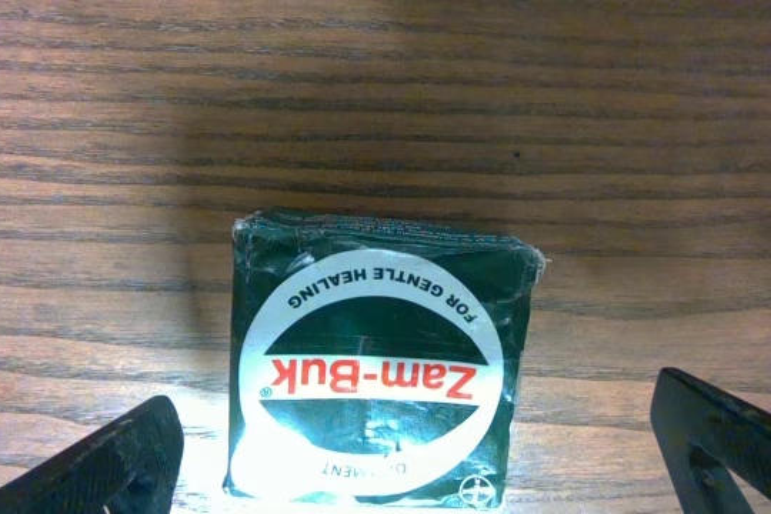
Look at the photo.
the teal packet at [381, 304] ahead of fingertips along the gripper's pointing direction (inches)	0.4
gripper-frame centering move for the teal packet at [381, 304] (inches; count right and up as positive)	(-0.2, 0.9)
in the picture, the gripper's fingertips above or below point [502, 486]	above
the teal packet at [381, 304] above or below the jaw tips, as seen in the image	above
